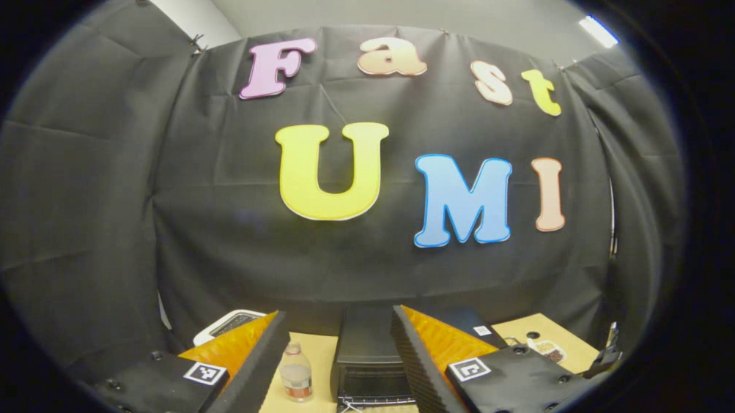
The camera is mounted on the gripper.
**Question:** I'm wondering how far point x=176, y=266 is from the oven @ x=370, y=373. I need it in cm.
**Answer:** ~75.5 centimetres.

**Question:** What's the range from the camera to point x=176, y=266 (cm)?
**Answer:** ~60.8 centimetres.

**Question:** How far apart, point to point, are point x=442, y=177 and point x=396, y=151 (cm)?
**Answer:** ~16.9 centimetres.

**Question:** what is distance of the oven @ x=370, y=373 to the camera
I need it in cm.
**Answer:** ~32.6 centimetres.

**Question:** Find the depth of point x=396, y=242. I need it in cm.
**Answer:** ~67.7 centimetres.

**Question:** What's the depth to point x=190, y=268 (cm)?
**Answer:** ~62.4 centimetres.

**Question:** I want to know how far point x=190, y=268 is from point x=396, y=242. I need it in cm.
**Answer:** ~71.5 centimetres.

